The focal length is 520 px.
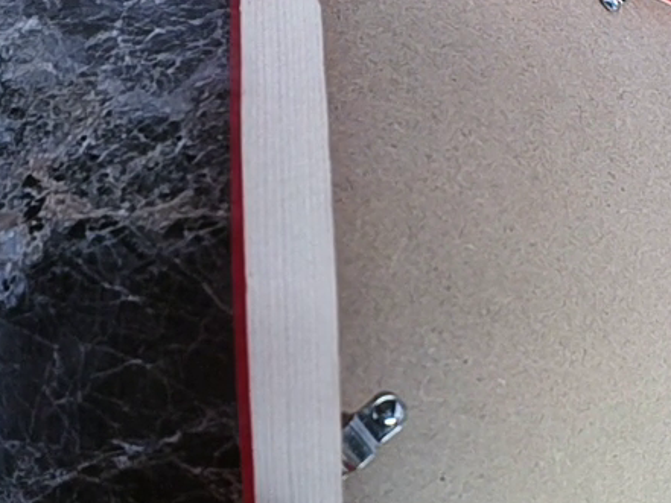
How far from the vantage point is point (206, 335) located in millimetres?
99

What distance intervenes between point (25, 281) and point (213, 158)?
45 millimetres

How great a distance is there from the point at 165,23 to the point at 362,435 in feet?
0.317

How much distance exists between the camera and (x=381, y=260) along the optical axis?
104 mm

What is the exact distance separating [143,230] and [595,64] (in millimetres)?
124

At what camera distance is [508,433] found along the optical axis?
10.7cm

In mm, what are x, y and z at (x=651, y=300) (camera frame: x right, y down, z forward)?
(85, 11, 122)

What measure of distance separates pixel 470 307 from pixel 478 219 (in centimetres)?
1.9

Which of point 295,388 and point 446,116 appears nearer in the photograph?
point 295,388

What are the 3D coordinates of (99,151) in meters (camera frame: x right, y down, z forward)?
(-0.047, -0.021, 0.096)

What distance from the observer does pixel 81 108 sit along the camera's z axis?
0.315 ft

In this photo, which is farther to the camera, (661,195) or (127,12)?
(661,195)

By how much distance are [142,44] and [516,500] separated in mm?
131

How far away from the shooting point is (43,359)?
0.291ft

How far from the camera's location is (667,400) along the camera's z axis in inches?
4.76

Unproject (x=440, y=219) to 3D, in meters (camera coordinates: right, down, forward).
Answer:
(0.022, -0.007, 0.109)

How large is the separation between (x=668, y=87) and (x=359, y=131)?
10.6 centimetres

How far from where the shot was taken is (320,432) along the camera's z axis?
8.5 centimetres

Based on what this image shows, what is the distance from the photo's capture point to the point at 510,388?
10.8cm

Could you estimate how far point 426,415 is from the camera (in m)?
0.103
